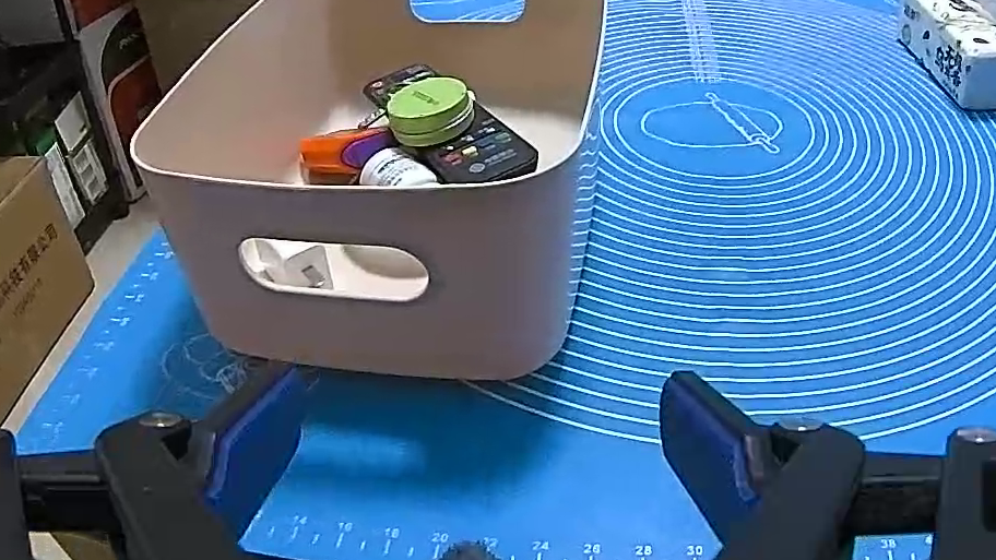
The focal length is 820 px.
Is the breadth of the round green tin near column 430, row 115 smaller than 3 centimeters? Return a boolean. False
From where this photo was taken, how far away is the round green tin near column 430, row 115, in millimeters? Somewhere near 457 millimeters.
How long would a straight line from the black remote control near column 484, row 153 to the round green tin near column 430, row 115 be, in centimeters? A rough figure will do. Just about 4 centimeters.
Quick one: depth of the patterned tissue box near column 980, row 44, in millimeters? Maybe 516 millimeters.
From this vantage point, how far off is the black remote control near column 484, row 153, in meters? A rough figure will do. I'd say 0.45 meters.
